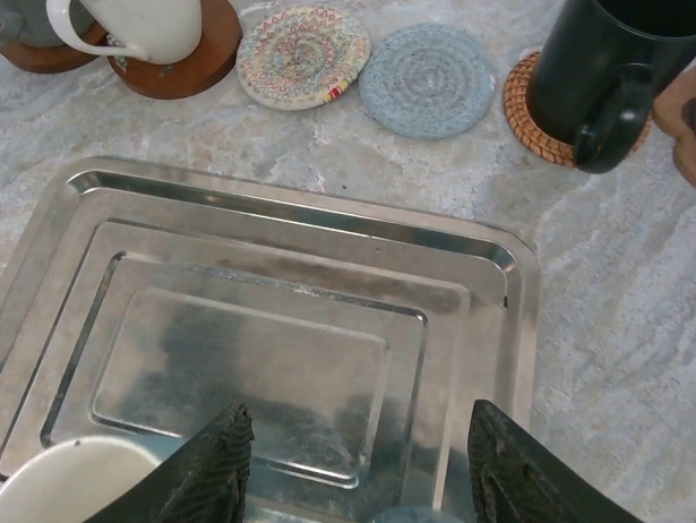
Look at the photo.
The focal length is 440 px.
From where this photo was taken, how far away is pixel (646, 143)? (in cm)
31.7 centimeters
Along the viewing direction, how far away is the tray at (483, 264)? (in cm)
29.3 centimeters
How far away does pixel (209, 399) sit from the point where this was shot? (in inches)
10.8 inches
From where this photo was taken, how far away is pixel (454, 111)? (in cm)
32.6 centimeters
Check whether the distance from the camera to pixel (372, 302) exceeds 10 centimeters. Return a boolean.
true
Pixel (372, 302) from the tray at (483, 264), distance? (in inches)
3.1 inches
